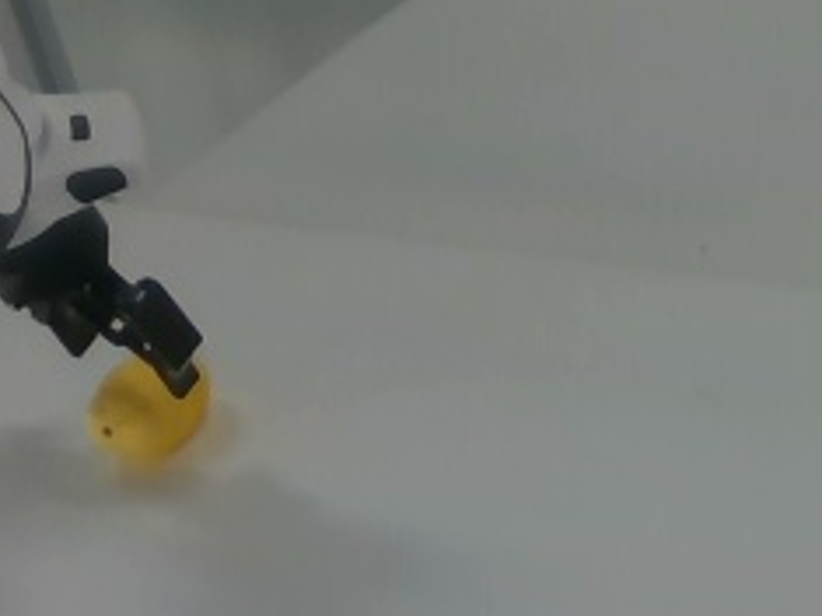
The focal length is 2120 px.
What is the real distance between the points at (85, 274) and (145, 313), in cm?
4.1
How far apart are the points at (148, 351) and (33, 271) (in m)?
0.10
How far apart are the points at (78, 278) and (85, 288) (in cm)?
1.6
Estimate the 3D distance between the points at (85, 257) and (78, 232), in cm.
1.6
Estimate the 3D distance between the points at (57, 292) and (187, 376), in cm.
11.2
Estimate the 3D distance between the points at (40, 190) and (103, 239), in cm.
8.1
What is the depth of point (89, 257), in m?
1.27
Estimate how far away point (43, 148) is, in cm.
120.8
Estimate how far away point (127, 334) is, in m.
1.31
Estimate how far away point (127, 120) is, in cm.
123.0
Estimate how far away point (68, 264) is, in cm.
125.6
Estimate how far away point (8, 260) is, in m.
1.24
